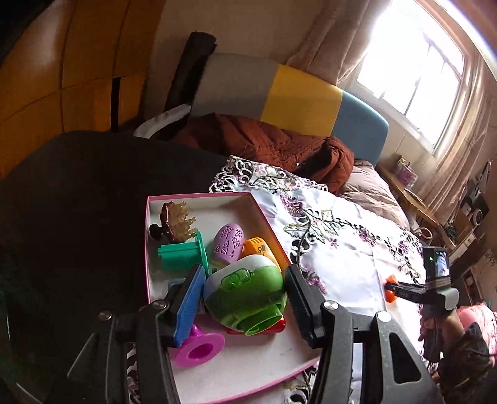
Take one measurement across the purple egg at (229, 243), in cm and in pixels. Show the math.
Physical size ≈ 4.1 cm
Opposite edges: (214, 240), (242, 247)
Apparent size = sqrt((242 - 214)^2 + (247 - 240)^2) = 29 px
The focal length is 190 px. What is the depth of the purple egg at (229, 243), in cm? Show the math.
Depth = focal length * physical size / apparent size = 190 * 4.1 / 29 = 26.9 cm
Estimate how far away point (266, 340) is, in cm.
20.1
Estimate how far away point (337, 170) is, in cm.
69.7
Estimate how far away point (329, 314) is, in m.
0.065
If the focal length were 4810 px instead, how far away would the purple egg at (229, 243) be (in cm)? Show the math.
Depth = focal length * physical size / apparent size = 4810 * 4.1 / 29 = 680.0 cm
